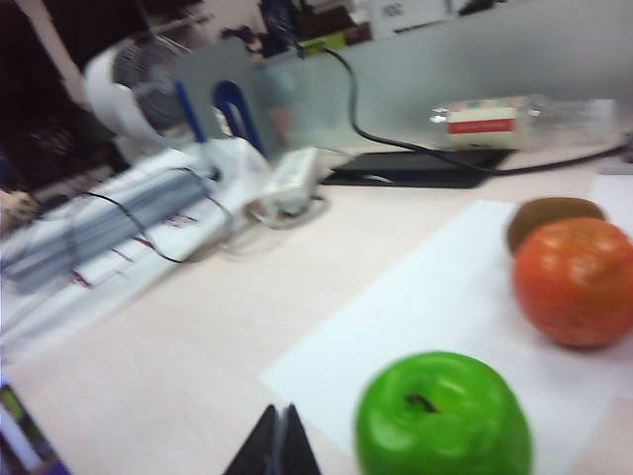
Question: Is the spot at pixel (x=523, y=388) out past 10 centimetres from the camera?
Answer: yep

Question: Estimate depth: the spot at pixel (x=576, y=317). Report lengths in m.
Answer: I'd say 0.251 metres.

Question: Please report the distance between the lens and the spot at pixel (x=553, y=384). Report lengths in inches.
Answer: Roughly 10.4 inches.

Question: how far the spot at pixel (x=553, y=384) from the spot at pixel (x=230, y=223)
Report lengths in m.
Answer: Approximately 0.445 metres.

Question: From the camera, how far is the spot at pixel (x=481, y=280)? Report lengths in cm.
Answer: I'd estimate 36.8 centimetres.

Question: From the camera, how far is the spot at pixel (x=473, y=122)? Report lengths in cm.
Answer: 56.1 centimetres, roughly.

